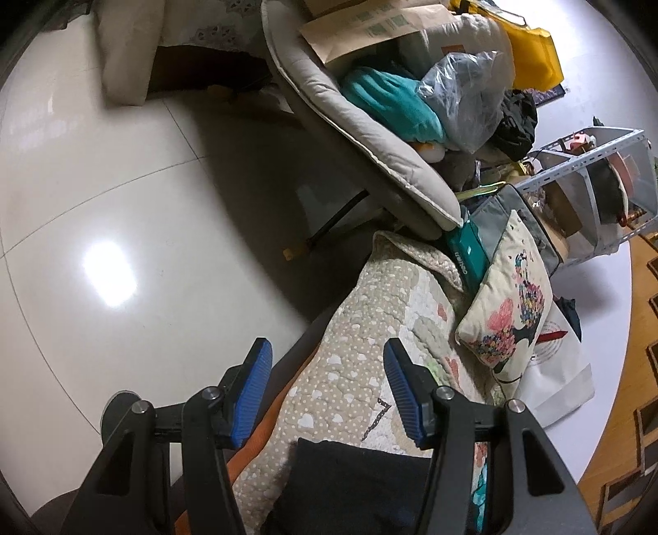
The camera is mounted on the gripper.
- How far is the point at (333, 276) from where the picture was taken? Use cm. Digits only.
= 84.1
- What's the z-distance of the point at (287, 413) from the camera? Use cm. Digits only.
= 24.7
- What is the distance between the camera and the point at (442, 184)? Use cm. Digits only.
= 44.2
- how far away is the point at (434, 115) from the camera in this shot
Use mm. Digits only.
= 391
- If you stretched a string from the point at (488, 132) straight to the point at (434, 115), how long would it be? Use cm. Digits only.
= 35.4
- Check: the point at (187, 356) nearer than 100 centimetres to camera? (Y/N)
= Y
